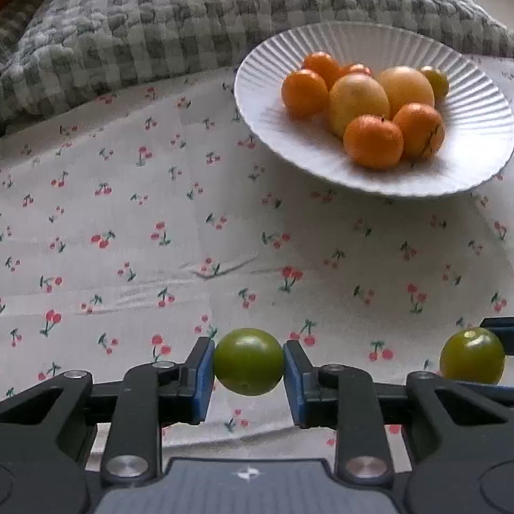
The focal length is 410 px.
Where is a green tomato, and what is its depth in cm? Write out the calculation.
Position in the image: (249, 358)
Endpoints: (248, 328), (248, 395)
Span in pixels = 395 - 328 = 67 px
Real span ≈ 2.6 cm
Depth = focal length × real span / span in pixels = 410 × 2.6 / 67 = 15.9 cm
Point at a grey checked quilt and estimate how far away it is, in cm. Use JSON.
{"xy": [170, 19], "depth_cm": 32.3}
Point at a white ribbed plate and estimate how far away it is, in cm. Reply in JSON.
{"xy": [475, 110], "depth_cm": 26.9}
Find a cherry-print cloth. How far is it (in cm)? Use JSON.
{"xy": [134, 225], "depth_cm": 26.8}
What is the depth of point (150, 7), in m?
0.32
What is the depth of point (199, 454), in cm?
18.9
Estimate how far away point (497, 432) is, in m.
0.06
